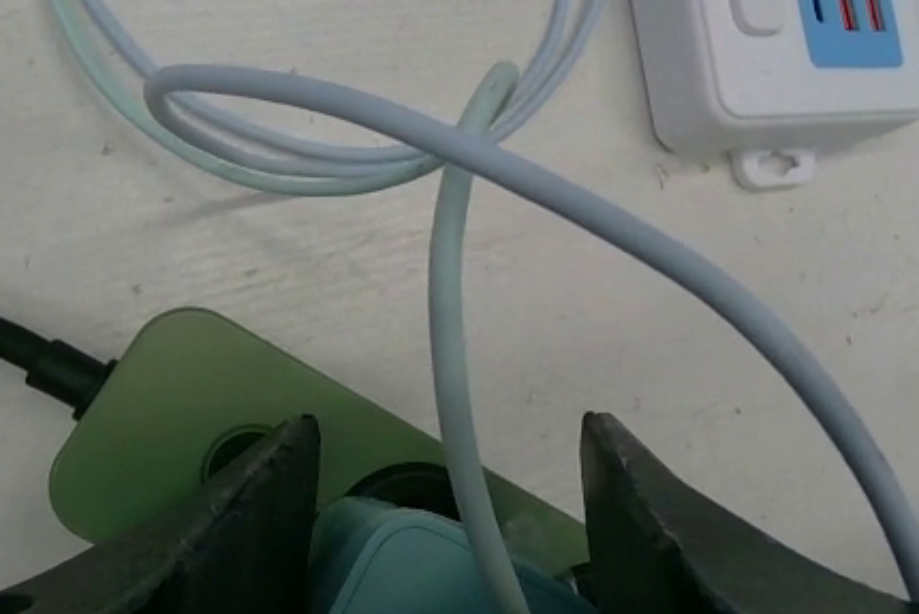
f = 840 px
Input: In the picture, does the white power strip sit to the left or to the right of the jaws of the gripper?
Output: Right.
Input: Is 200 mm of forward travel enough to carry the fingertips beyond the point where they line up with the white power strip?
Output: Yes.
